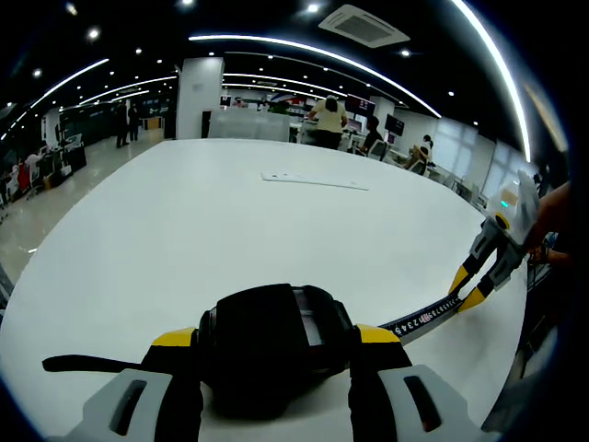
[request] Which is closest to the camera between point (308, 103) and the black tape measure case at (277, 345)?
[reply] Pretty sure it's the black tape measure case at (277, 345).
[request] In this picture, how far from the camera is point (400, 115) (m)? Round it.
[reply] Around 5.39 m.
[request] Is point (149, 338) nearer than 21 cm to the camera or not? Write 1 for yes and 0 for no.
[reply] 1
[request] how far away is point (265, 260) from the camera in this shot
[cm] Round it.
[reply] Approximately 22 cm.
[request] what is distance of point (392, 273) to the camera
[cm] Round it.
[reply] Around 24 cm.
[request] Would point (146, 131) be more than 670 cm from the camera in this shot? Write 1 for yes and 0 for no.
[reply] 0
